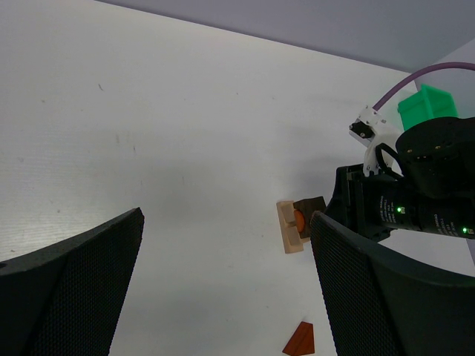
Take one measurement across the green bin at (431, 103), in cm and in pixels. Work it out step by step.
Actual size ≈ 13.4 cm
Edges: (399, 111), (452, 97)
Size in the image = √((452 − 399)² + (111 − 97)²) = 55 px
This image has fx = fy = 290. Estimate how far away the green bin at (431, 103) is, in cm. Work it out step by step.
Distance = focal length × actual size / size in the image = 290 × 13.4 / 55 = 70.7 cm
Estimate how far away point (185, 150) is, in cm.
47.6
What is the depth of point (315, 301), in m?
0.501
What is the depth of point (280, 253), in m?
0.498
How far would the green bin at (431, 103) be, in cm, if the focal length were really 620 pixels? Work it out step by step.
Distance = focal length × actual size / size in the image = 620 × 13.4 / 55 = 151.1 cm
